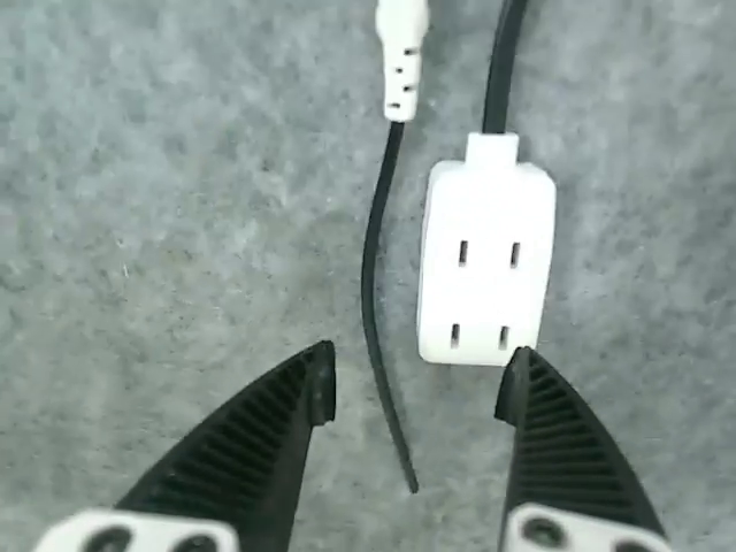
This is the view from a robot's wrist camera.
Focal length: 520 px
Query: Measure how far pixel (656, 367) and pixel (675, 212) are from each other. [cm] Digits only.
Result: 5.3
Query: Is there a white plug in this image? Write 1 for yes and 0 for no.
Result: 1
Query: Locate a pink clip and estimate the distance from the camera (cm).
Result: not in view
